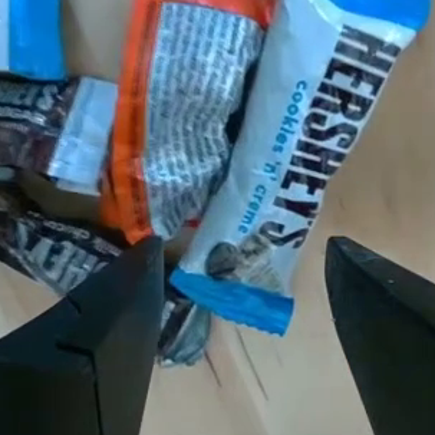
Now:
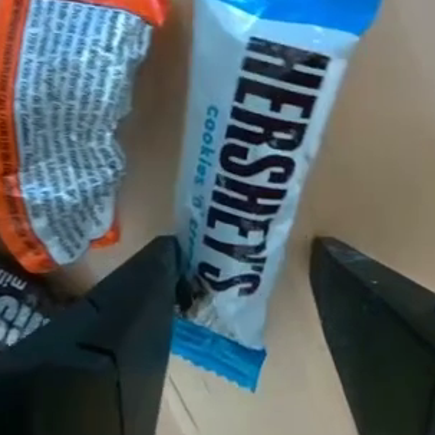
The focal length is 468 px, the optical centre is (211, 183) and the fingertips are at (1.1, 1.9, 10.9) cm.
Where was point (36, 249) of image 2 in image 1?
[143, 225]
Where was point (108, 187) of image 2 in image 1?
[214, 173]
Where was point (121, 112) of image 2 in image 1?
[234, 107]
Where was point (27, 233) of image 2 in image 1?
[141, 210]
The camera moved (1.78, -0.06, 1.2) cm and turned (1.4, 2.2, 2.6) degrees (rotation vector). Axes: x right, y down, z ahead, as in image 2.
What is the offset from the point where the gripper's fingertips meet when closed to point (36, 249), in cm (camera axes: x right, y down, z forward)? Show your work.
Match in image 1: (143, 225)
Lens distortion: small
With the camera's turn undone = (143, 225) rotated by (-1.4, -2.2, -2.6) degrees = (127, 240)
Shift in x = 127 - 36 = 91 px
Pixels from centre = 127 - 211 = -84 px
Depth = (focal length * move right - pixels from centre * move ahead) / shift = (468 * 1.78 - (-84) * 1.2) / 91 = (833.04 - (-100.8)) / 91 = 933.84 / 91 = 10.3 cm
Right of the camera = (x - centre x) * depth / focal length = (36 - 211) * 10.3 / 468 = -3.9 cm
Down from the camera = (y - centre y) * depth / focal length = (249 - 183) * 10.3 / 468 = 1.5 cm
From the fingertips = (right, down, depth) - fingertips = (-3.9, 1.5, 10.3) - (1.1, 1.9, 10.9) = (-5.0, -0.4, -0.6) cm
If I closed now, would that point be between the fingertips? maybe
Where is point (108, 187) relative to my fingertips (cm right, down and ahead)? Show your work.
Match in image 1: (214, 173)
Lens distortion: small
With the camera's turn undone = (214, 173) rotated by (-1.4, -2.2, -2.6) degrees = (196, 185)
Shift in x = 196 - 108 = 88 px
Pixels from centre = 196 - 211 = -15 px
Depth = (focal length * move right - pixels from centre * move ahead) / shift = (468 * 1.78 - (-15) * 1.2) / 88 = (833.04 - (-18)) / 88 = 851.04 / 88 = 9.7 cm
Right of the camera = (x - centre x) * depth / focal length = (108 - 211) * 9.7 / 468 = -2.1 cm
Down from the camera = (y - centre y) * depth / focal length = (187 - 183) * 9.7 / 468 = 0.1 cm
From the fingertips = (right, down, depth) - fingertips = (-2.1, 0.1, 9.7) - (1.1, 1.9, 10.9) = (-3.2, -1.8, -1.2) cm
If I closed now, would that point be between the fingertips? no
